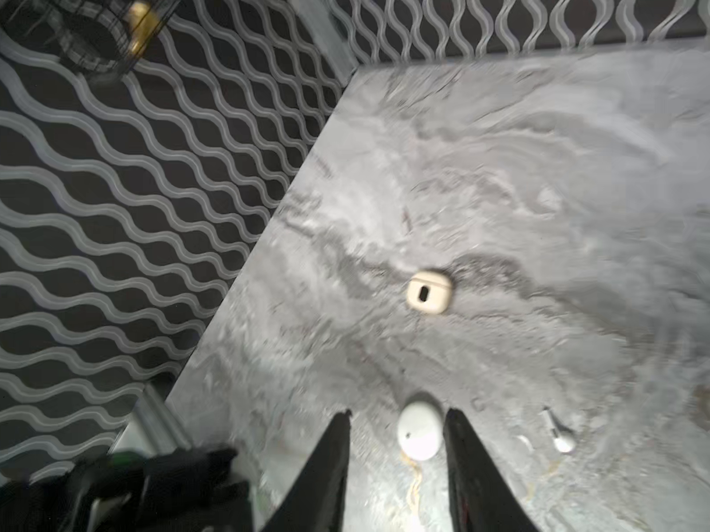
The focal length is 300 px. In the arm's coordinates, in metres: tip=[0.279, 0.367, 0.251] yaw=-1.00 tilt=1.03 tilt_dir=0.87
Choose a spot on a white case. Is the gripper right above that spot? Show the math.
White case: at (420, 430)
Going straight down, the gripper lands at: (501, 427)
Gap right in the picture ≈ -0.078 m
Gap up in the picture ≈ -0.002 m
Picture right, in the arm's axes = (cos(yaw), sin(yaw)) = (cos(-1.00), sin(-1.00)) = (0.540, -0.841)
Picture up, in the arm's axes = (-sin(yaw), cos(yaw)) = (0.841, 0.540)
Move = gap right × picture right + gap up × picture up = -0.078 × (0.540, -0.841) + (-0.002) × (0.841, 0.540) = (-0.044, 0.065) m
New position = tip + move = (0.279, 0.367) + (-0.044, 0.065) = (0.235, 0.432) m
Distance to move = √((-0.044)² + 0.065²) = 0.078 m
Lined up (within 0.02 m)? 0.078 ≥ 0.02, so no
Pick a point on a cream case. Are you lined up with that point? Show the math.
Cream case: at (428, 291)
Going straight down, the gripper lands at: (501, 427)
Gap right in the picture ≈ -0.059 m
Gap up in the picture ≈ 0.133 m
Picture right, in the arm's axes = (cos(yaw), sin(yaw)) = (cos(-1.00), sin(-1.00)) = (0.540, -0.841)
Picture up, in the arm's axes = (-sin(yaw), cos(yaw)) = (0.841, 0.540)
Move = gap right × picture right + gap up × picture up = -0.059 × (0.540, -0.841) + 0.133 × (0.841, 0.540) = (0.080, 0.121) m
New position = tip + move = (0.279, 0.367) + (0.080, 0.121) = (0.359, 0.488) m
Distance to move = √(0.080² + 0.121²) = 0.145 m
Lined up (within 0.02 m)? 0.145 ≥ 0.02, so no
